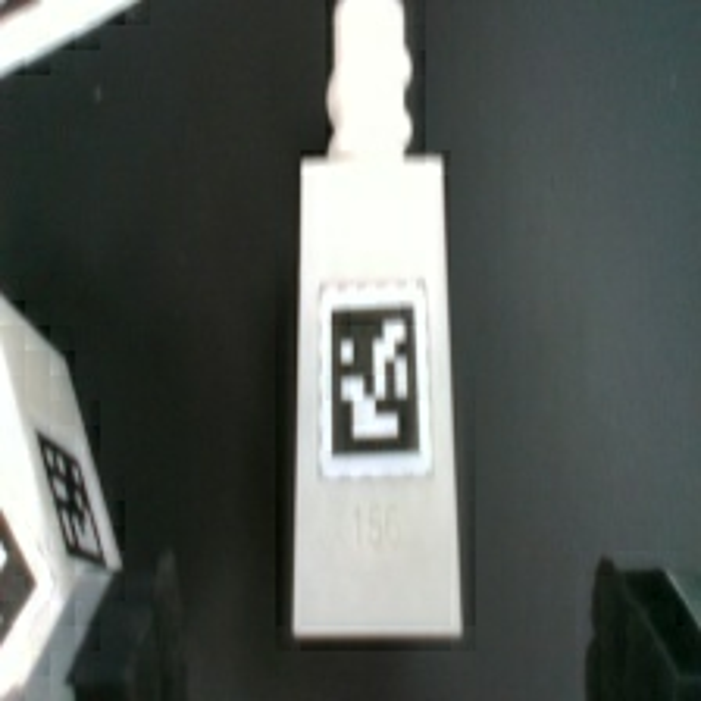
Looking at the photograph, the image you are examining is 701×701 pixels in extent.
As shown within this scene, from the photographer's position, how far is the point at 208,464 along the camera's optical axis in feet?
0.476

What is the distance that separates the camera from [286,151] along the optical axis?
16.4 cm

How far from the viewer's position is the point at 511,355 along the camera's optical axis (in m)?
0.152

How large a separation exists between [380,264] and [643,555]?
91 mm

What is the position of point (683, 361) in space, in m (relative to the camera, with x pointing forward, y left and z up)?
(0.151, -0.100, -0.003)

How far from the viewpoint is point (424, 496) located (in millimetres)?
110

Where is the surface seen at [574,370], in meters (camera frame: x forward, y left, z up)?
(0.151, -0.067, -0.004)

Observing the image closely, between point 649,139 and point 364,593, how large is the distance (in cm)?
13.2

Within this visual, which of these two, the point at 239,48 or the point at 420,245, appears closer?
the point at 420,245

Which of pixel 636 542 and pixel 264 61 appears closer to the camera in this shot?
pixel 636 542

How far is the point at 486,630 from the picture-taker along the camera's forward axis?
137mm

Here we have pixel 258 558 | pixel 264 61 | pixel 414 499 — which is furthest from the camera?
pixel 264 61

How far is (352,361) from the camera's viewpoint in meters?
0.115

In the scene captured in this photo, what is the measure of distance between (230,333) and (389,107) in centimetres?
6.2

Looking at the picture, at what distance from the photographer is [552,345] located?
0.152 meters

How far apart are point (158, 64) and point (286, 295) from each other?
66mm

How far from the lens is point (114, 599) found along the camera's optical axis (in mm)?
74

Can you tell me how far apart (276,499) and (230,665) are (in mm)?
28

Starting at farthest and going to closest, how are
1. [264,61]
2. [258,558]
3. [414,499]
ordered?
[264,61] > [258,558] > [414,499]

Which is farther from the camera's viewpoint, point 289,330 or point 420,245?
point 289,330

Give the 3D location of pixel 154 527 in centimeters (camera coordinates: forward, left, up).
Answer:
(14.2, 5.7, -2.9)

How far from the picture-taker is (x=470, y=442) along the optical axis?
147 mm

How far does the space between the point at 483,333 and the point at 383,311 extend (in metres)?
0.048
